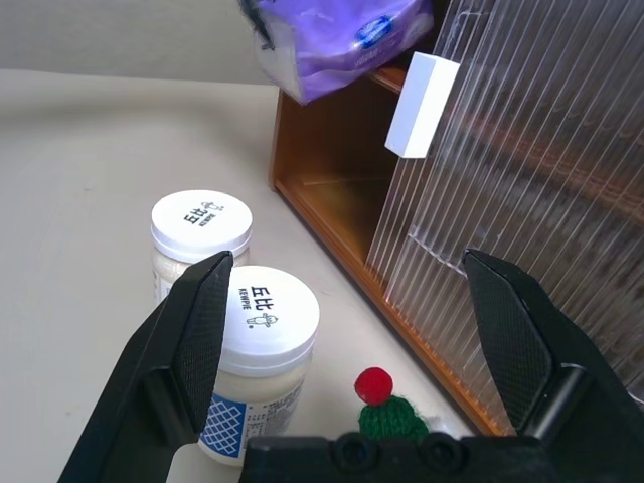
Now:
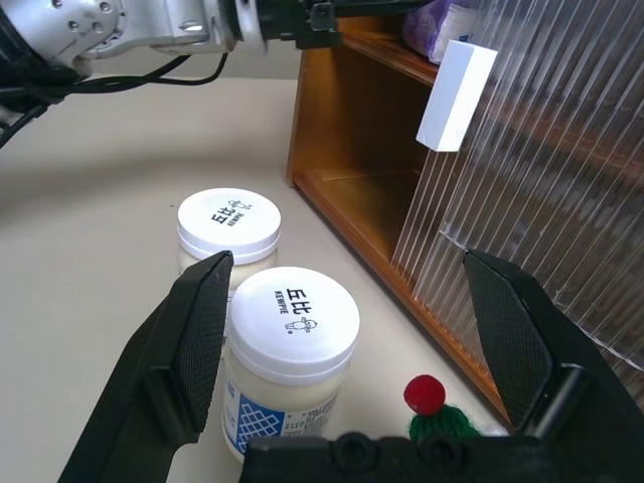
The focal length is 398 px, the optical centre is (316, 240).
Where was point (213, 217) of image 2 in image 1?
[186, 218]
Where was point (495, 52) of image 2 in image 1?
[457, 65]
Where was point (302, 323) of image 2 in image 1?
[263, 318]
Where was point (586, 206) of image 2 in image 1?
[539, 208]
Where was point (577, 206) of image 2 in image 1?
[530, 210]
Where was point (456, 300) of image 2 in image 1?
[423, 301]
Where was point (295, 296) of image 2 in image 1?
[259, 293]
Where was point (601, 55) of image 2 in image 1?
[548, 70]
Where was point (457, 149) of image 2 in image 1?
[424, 156]
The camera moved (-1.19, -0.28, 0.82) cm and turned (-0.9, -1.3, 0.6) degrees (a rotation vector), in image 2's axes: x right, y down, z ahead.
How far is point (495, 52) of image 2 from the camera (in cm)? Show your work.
Match in image 1: (457, 65)
Lens distortion: small
Without the rotation = (457, 65) rotated by (0.9, 1.3, -0.6) degrees = (466, 54)
Parallax in x = 466 - 495 = -29 px
Pixels from centre = 466 - 316 = 150 px
Depth = (focal length × move right - pixels from centre × move ahead) / parallax = (398 × (-1.19) - 150 × 0.82) / (-29) = (-473.62 - 123) / (-29) = -596.62 / (-29) = 20.6 cm
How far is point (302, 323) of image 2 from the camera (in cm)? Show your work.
Match in image 1: (263, 318)
Lens distortion: small
Without the rotation = (263, 318) rotated by (0.9, 1.3, -0.6) degrees = (273, 312)
Parallax in x = 273 - 302 = -29 px
Pixels from centre = 273 - 316 = -43 px
Depth = (focal length × move right - pixels from centre × move ahead) / parallax = (398 × (-1.19) - (-43) × 0.82) / (-29) = (-473.62 - (-35.26)) / (-29) = -438.36 / (-29) = 15.1 cm
